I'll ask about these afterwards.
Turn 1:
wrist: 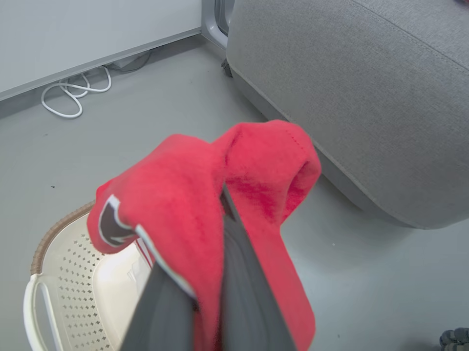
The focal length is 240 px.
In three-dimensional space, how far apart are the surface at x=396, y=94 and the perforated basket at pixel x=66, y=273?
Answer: Around 51.6 centimetres.
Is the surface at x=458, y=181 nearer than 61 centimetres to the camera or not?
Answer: Yep.
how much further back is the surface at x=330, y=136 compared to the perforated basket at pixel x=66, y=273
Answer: Around 10.8 centimetres.
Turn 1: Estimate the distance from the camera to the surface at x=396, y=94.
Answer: Around 31.9 centimetres.
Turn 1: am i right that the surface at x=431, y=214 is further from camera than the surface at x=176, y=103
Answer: Nope.
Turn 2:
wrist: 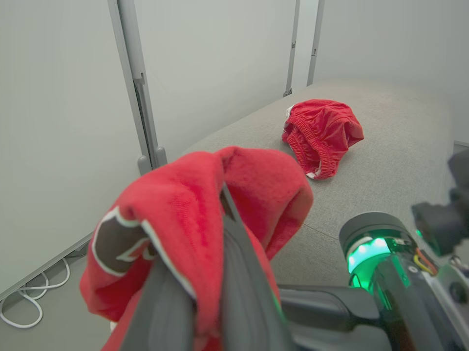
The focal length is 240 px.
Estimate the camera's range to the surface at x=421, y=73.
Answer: Around 115.8 centimetres.
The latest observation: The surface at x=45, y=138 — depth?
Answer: Around 53.1 centimetres.
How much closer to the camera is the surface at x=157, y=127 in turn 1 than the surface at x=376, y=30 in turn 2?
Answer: 57.9 centimetres.
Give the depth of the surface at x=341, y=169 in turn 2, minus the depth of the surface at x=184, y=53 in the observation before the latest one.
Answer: -30.7 centimetres.
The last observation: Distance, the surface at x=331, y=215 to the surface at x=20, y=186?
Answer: Around 68.0 centimetres.
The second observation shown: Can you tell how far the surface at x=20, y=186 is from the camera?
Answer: Around 51.5 centimetres.
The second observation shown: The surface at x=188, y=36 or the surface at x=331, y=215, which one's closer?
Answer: The surface at x=331, y=215.
